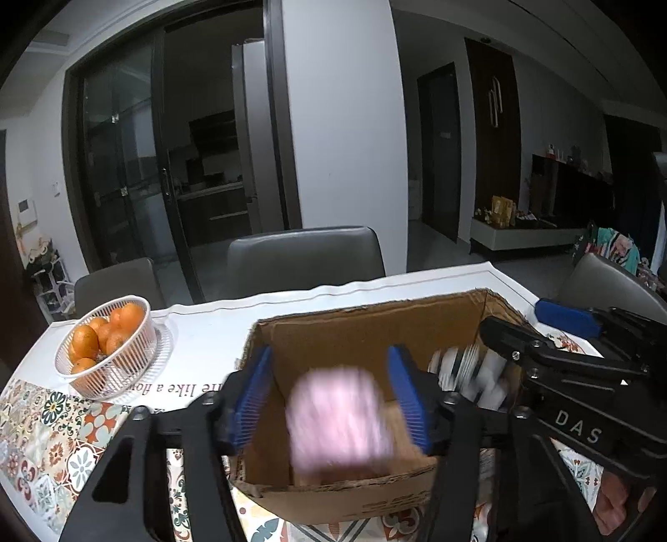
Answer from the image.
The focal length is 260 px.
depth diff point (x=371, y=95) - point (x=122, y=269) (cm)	49.2
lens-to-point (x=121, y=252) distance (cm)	132.7
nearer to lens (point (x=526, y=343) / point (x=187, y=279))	point (x=526, y=343)
